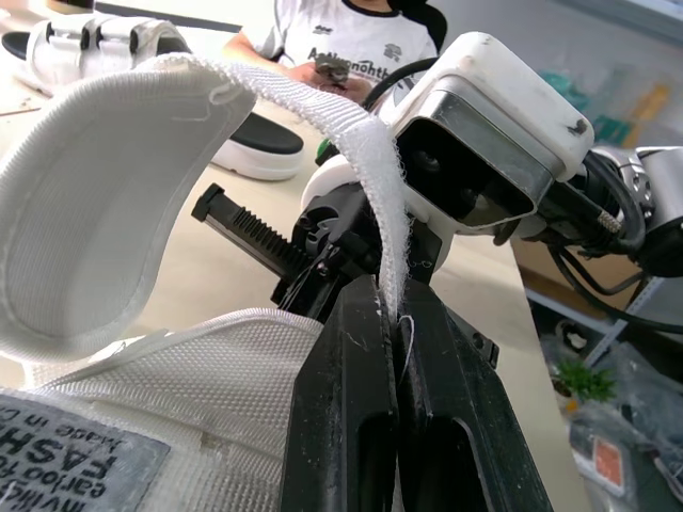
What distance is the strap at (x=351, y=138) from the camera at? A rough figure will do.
about 3 inches

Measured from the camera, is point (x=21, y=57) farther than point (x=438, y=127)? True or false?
true

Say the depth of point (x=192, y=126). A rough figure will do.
about 4 inches

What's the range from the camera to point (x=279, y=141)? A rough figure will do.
about 13 inches

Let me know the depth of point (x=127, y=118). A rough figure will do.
about 4 inches

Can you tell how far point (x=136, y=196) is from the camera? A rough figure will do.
about 4 inches

